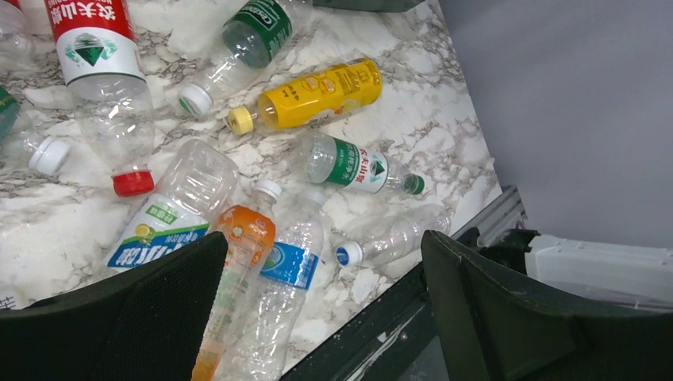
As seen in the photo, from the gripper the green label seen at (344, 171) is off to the right.
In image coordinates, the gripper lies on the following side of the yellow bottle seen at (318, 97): right.
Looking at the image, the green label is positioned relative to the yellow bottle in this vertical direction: down.
